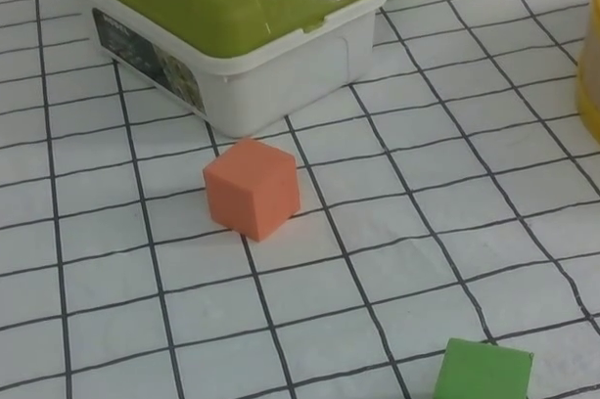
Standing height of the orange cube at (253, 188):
0.035 m
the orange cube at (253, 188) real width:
0.054 m
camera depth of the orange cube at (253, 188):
0.445 m
